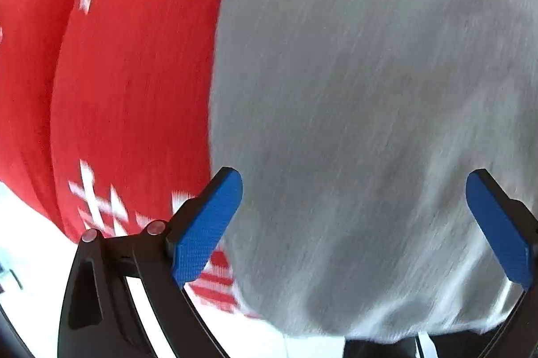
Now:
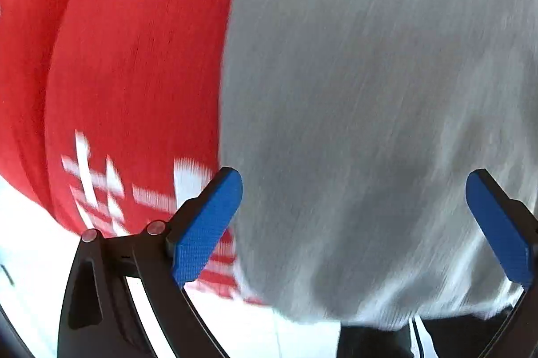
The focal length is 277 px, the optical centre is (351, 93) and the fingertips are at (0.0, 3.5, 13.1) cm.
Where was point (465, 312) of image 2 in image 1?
[459, 328]
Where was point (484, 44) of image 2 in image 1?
[477, 74]
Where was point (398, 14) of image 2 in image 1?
[386, 46]
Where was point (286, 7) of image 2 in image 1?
[270, 43]
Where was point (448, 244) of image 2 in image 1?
[436, 273]
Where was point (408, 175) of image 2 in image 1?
[394, 213]
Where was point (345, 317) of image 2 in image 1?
[343, 333]
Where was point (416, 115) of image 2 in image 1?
[403, 153]
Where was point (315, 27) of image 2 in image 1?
[300, 63]
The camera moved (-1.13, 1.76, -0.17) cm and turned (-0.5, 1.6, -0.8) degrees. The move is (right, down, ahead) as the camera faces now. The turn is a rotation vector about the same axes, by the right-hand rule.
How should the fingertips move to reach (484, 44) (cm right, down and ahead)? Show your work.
In image 1: (477, 74)
Lens distortion: too large to triangulate
Estimated depth ≈ 14.7 cm
Right of the camera ≈ 7.8 cm
Down from the camera ≈ -2.9 cm
Offset = (right, down, depth) - fingertips = (7.8, -2.9, 14.7) - (0.0, 3.5, 13.1) = (7.8, -6.4, 1.6) cm
Between the fingers? no
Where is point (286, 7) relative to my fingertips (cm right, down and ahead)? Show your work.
In image 1: (270, 43)
Lens distortion: too large to triangulate
Estimated depth ≈ 13.8 cm
Right of the camera ≈ -3.4 cm
Down from the camera ≈ -4.5 cm
Offset = (right, down, depth) - fingertips = (-3.4, -4.5, 13.8) - (0.0, 3.5, 13.1) = (-3.4, -8.0, 0.7) cm
Between the fingers? no
